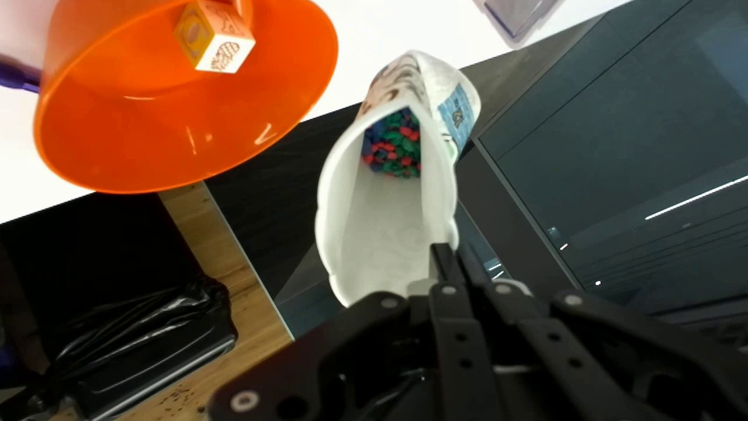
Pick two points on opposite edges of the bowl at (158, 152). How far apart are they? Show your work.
True size ≈ 17.2 cm
Opposite edges: (38, 97), (320, 97)
Size in pixels = 320 - 38 = 282 px
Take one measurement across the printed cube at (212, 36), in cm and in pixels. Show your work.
True size ≈ 4.7 cm
Opposite edges: (177, 36), (253, 36)
Size in pixels = 253 - 177 = 76 px
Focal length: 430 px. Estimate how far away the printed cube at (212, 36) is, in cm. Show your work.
Distance = focal length · true size / size in pixels = 430 · 4.7 / 76 = 26.6 cm
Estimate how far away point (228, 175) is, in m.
2.020
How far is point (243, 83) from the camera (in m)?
0.331
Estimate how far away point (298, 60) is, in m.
0.307
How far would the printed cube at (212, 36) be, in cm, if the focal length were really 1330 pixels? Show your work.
Distance = focal length · true size / size in pixels = 1330 · 4.7 / 76 = 82.2 cm
